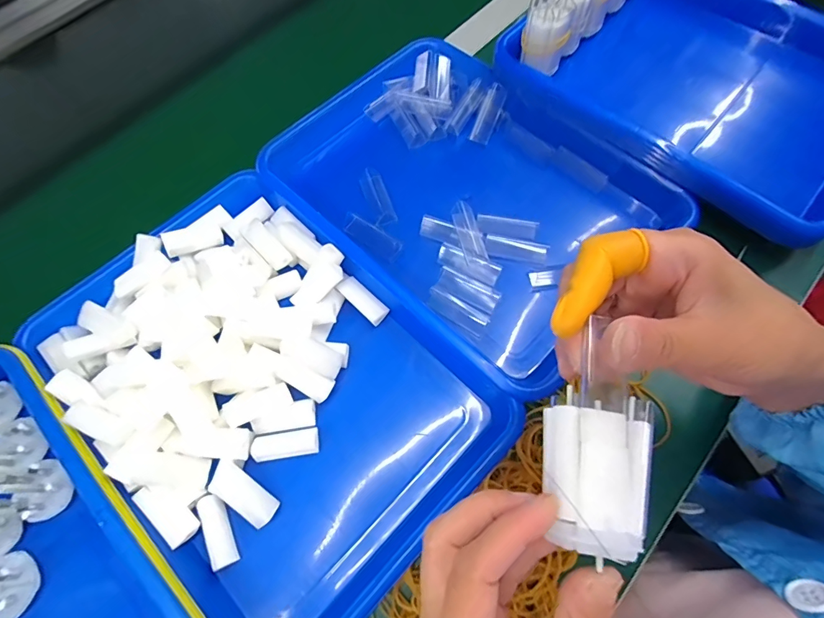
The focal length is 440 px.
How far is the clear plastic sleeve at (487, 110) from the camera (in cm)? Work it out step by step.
Opposite edges: (499, 84), (477, 143)
Actual span ~ 6.2 cm
Span in the image = sqrt((499 - 477)**2 + (143 - 84)**2) = 63 px
Depth = focal length * actual span / span in the image = 440 * 6.2 / 63 = 43.3 cm
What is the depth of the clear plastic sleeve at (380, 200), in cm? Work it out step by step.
Opposite edges: (365, 168), (389, 224)
Actual span ~ 5.5 cm
Span in the image = sqrt((389 - 365)**2 + (224 - 168)**2) = 61 px
Depth = focal length * actual span / span in the image = 440 * 5.5 / 61 = 39.7 cm
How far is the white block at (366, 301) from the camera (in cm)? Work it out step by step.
Opposite edges: (342, 280), (383, 320)
Actual span ~ 4.8 cm
Span in the image = sqrt((383 - 342)**2 + (320 - 280)**2) = 57 px
Depth = focal length * actual span / span in the image = 440 * 4.8 / 57 = 37.1 cm
